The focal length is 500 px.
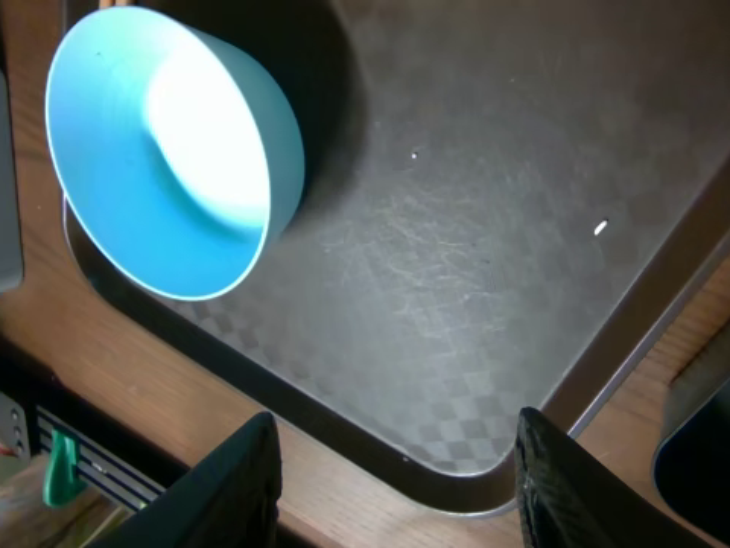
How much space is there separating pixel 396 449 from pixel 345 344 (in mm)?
69

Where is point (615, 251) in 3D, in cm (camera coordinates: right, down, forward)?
(9.7, -0.9, 18.5)

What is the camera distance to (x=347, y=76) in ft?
0.673

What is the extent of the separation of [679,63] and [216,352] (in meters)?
0.271

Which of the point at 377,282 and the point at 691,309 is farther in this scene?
the point at 377,282

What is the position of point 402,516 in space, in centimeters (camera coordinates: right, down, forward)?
(2.3, 14.8, 30.0)

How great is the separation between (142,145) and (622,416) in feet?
0.868

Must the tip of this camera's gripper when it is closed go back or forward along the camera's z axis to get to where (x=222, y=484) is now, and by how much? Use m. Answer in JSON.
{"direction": "back", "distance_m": 0.028}

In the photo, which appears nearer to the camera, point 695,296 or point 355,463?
point 695,296

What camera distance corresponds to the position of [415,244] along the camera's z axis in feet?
0.727

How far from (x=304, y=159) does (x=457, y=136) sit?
7.3cm

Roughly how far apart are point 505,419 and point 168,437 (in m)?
0.264

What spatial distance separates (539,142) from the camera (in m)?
0.183

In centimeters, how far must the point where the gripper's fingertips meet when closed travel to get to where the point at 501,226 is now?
13.0

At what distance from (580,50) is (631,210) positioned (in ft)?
0.197

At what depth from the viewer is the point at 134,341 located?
1.137 feet

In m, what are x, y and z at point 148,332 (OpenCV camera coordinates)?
(-0.134, 0.036, 0.313)

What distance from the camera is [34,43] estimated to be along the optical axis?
27.6 cm

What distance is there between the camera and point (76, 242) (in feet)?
1.008

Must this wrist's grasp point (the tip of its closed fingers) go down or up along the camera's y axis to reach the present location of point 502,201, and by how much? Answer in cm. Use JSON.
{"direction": "up", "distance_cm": 6.4}

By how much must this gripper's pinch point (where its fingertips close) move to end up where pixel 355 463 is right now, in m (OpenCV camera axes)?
(-0.010, 0.073, 0.185)

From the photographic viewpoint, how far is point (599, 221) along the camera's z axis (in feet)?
0.603

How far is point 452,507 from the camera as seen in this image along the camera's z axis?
0.847ft

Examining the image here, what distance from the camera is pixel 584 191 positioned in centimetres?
18.2

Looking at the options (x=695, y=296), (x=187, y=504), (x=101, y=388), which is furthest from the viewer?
(x=101, y=388)

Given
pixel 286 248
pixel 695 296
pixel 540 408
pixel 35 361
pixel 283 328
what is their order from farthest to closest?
pixel 35 361 > pixel 283 328 > pixel 286 248 > pixel 540 408 > pixel 695 296

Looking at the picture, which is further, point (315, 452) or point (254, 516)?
point (315, 452)
